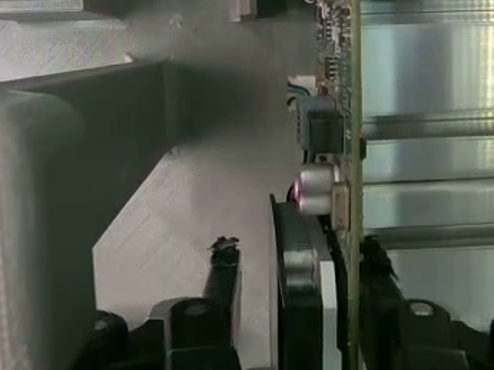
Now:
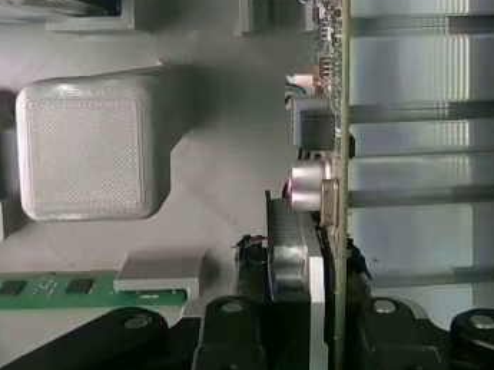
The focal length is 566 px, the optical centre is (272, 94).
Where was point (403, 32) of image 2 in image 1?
[453, 17]
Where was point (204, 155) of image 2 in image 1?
[193, 179]
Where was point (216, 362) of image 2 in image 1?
on the gripper
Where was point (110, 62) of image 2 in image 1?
[63, 57]
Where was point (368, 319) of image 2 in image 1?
on the gripper
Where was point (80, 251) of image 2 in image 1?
hidden
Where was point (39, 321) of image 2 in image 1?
out of view
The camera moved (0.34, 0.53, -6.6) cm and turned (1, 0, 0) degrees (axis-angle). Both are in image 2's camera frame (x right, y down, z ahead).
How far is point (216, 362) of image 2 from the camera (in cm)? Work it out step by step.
Match in image 1: it moves with the camera, so can't triangulate
Depth by eye ≈ 8.6 cm
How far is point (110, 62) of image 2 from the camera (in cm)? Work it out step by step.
Match in image 1: (63, 57)
Lens distortion: small
Without the rotation = (63, 57) rotated by (-1, 0, 0) degrees = (63, 67)
Parallax in x = 63 − 110 = -47 px
Pixels from centre = 63 − 272 = -209 px
Depth = (focal length × move right − pixels from centre × move ahead) ÷ parallax = (566 × 0.34 − (-209) × (-6.6)) ÷ (-47) = (192.44 − 1379.4) ÷ (-47) = -1186.96 ÷ (-47) = 25.3 cm
